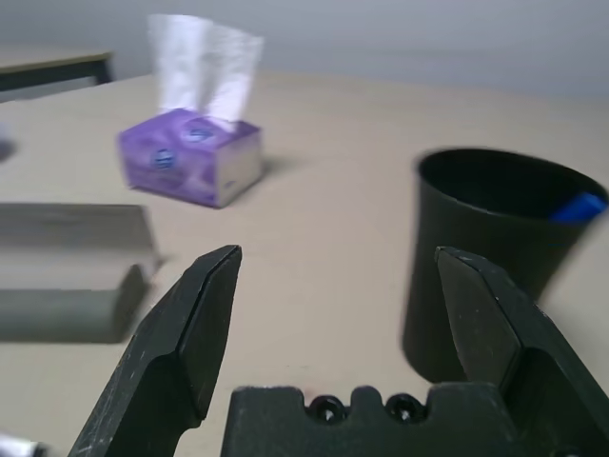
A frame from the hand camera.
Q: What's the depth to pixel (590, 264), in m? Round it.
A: 0.32 meters
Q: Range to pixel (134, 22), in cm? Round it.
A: 154 centimeters
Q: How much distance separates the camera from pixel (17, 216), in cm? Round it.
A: 28 centimeters
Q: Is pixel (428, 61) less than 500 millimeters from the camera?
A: no
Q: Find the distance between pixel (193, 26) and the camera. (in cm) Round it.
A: 37 centimeters
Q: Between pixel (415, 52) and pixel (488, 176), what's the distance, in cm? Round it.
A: 109 centimeters
